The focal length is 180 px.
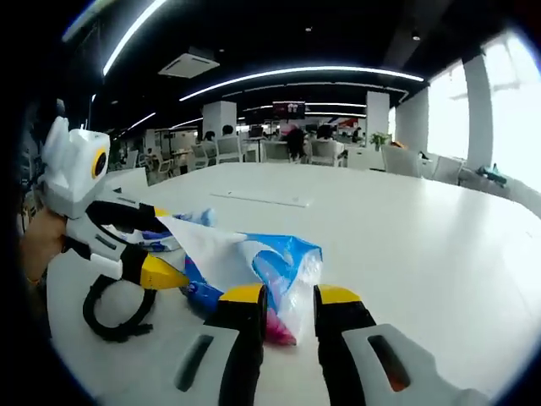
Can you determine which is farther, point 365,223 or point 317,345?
point 365,223

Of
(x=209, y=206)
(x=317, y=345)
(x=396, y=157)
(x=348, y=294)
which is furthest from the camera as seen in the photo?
(x=396, y=157)

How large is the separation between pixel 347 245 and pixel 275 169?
686mm

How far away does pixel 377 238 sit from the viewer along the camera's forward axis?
0.290 metres

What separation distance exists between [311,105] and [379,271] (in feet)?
18.696

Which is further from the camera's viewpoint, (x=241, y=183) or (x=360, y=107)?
(x=360, y=107)

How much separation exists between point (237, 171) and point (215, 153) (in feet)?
8.496

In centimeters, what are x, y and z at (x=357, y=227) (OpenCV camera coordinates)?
(14.1, 4.1, 33.0)

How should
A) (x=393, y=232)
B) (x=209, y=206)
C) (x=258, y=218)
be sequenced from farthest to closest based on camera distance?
(x=209, y=206) → (x=258, y=218) → (x=393, y=232)

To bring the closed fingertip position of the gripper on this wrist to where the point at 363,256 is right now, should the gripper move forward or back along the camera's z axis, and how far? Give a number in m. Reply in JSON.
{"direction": "forward", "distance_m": 0.117}

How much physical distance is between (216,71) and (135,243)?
4.510 meters

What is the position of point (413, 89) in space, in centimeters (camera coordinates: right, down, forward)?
(337.2, -307.0, 301.3)

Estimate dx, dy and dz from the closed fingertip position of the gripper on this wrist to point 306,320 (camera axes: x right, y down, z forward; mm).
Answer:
(10, 58, 24)

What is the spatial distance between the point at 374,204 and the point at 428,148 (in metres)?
3.717

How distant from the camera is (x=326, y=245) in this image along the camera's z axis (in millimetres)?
278

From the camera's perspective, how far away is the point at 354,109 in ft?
15.221

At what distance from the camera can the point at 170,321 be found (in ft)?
0.432

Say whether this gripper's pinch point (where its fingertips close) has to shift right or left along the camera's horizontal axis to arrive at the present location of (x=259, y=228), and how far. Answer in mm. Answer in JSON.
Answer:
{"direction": "left", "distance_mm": 59}

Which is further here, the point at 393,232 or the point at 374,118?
the point at 374,118

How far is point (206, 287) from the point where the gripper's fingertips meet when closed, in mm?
89

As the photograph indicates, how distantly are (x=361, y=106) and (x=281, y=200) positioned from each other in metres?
5.569

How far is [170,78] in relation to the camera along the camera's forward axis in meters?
2.740

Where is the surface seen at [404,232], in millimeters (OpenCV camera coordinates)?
(241, 53, 302)

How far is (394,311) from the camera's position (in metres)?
0.145

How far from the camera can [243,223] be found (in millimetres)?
350

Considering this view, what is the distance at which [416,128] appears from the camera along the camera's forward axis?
3096 millimetres

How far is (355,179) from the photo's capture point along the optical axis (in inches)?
27.72
